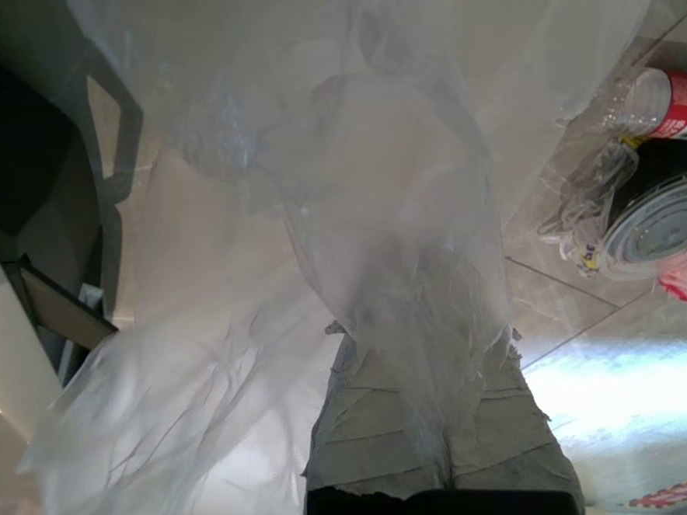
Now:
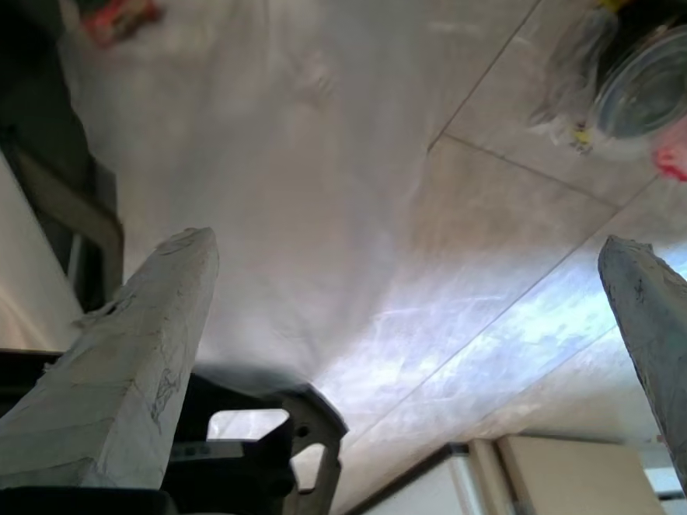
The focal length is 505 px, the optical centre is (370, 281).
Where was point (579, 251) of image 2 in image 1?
[574, 340]
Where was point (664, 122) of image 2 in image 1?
[672, 251]
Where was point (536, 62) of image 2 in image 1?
[553, 183]
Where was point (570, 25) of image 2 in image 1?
[591, 155]
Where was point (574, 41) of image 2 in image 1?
[593, 169]
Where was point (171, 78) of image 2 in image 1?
[188, 167]
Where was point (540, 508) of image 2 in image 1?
out of view
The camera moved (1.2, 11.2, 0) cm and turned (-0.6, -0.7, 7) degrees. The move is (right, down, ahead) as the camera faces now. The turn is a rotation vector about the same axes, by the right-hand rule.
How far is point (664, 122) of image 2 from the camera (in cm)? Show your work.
Match in image 1: (672, 251)
Lens distortion: small
Without the rotation = (672, 251) rotated by (0.6, 0.7, -7) degrees = (674, 208)
Shift in y = 208 - 122 = 86 px
Pixels from centre = 208 - 281 = -73 px
Depth = (focal length · move down - pixels from centre · move ahead) / shift = (505 · 11.2 - (-73) · 0) / 86 = (5656 - 0) / 86 = 5656 / 86 = 65.8 cm
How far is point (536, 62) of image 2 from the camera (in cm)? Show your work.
Match in image 1: (553, 183)
Lens distortion: small
Without the rotation = (553, 183) rotated by (0.6, 0.7, -7) degrees = (547, 155)
Shift in y = 155 - 62 = 93 px
Pixels from centre = 155 - 281 = -126 px
Depth = (focal length · move down - pixels from centre · move ahead) / shift = (505 · 11.2 - (-126) · 0) / 93 = (5656 - 0) / 93 = 5656 / 93 = 60.8 cm
